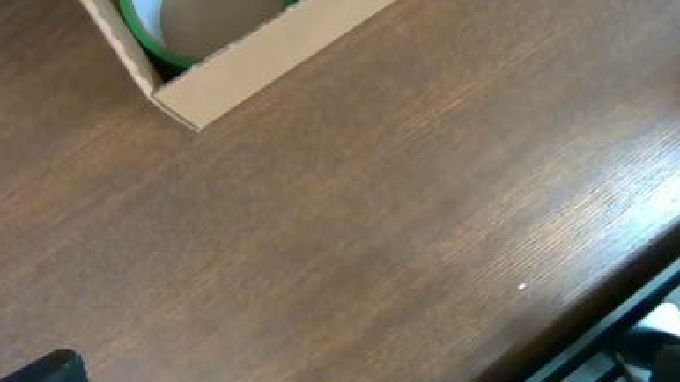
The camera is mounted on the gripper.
**How far is the surface at (462, 18) from me, looking through this camera?**
0.351 m

**Need depth of the surface at (64, 203) from the camera.**
0.341 m

**From the viewpoint of this shot, is the surface at (275, 108) under 0.2 m away?**
No

**What distance separates the surface at (545, 74) from the camera?**
0.351 m

**what is distance of the surface at (251, 162) to the camera**
0.345 m

**how far is it the surface at (64, 203) to the surface at (545, 74)**
0.300 m

